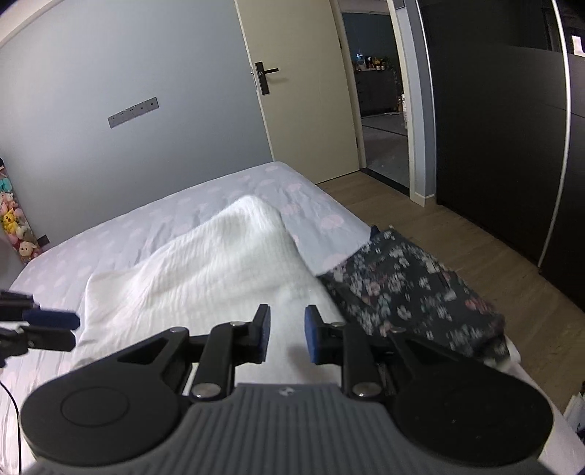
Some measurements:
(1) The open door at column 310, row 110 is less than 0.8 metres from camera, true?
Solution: Nope.
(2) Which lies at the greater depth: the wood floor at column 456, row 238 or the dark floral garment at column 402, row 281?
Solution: The wood floor.
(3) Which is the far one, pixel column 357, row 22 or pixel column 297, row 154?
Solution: Pixel column 357, row 22.
